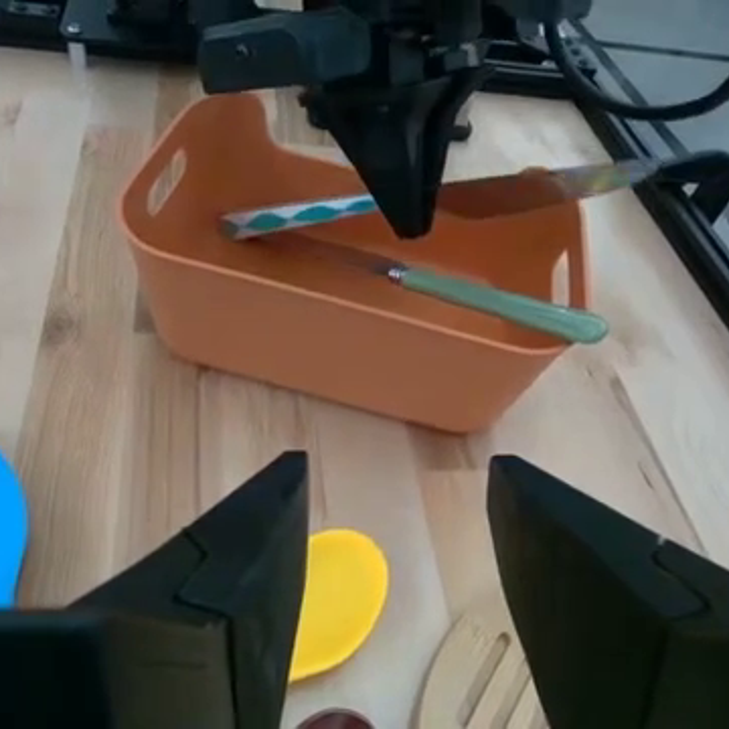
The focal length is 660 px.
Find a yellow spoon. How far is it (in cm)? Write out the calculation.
Position in the image: (345, 594)
Endpoints: (333, 667), (353, 530)
Span in pixels = √((353 - 333)² + (667 - 530)²) = 138 px
Physical span ≈ 5.1 cm
Depth = focal length × physical span / span in pixels = 660 × 5.1 / 138 = 24.4 cm
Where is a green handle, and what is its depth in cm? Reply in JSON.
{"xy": [555, 320], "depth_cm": 26.2}
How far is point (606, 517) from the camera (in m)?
0.08
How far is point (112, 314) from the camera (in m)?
0.34
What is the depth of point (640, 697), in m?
0.06
